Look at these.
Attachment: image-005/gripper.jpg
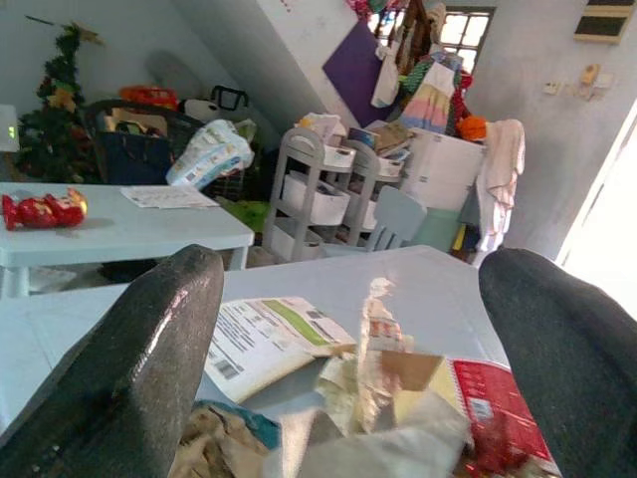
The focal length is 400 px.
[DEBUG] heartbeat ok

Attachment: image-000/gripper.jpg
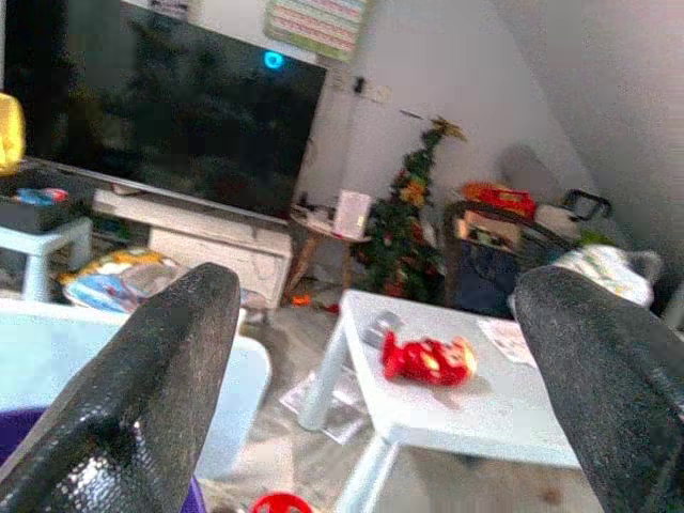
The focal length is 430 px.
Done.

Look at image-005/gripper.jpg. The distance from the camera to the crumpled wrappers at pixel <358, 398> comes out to 11.0in.
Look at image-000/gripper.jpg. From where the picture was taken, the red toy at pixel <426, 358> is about 30.7in away.
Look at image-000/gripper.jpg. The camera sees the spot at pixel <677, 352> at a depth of 2.5in.
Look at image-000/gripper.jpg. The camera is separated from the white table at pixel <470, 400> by 32.0in.
